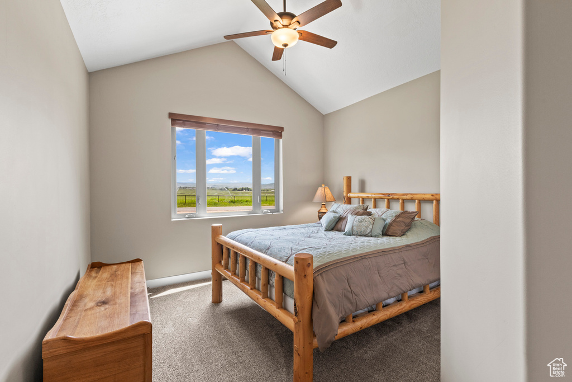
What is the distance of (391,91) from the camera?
3.51 meters

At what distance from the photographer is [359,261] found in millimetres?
1852

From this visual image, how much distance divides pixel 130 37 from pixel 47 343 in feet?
8.18

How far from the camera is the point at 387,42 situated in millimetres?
2850

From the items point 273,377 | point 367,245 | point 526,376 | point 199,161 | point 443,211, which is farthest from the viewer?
point 199,161

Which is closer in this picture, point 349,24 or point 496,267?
point 496,267

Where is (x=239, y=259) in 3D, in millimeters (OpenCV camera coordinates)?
(-409, 603, 2316)

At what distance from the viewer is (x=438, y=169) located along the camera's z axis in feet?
9.74

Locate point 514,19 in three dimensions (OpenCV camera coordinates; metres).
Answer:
(0.70, -0.53, 0.81)

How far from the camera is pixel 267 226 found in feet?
13.1

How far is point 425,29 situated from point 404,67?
1.79 feet

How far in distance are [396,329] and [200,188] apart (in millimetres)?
2773

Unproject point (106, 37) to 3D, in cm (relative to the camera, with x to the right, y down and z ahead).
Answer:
(-154, -132, 228)

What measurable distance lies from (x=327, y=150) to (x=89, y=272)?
3.60 metres

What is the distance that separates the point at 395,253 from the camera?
6.94 ft

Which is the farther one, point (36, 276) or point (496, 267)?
point (36, 276)

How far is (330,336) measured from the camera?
59.2 inches

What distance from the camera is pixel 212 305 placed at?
107 inches

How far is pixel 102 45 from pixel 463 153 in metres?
2.93

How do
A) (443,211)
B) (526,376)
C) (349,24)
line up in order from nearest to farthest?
(526,376)
(443,211)
(349,24)

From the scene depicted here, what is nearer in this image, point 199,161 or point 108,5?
point 108,5

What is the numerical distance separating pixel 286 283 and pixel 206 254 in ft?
6.78

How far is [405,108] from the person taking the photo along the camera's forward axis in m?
3.33
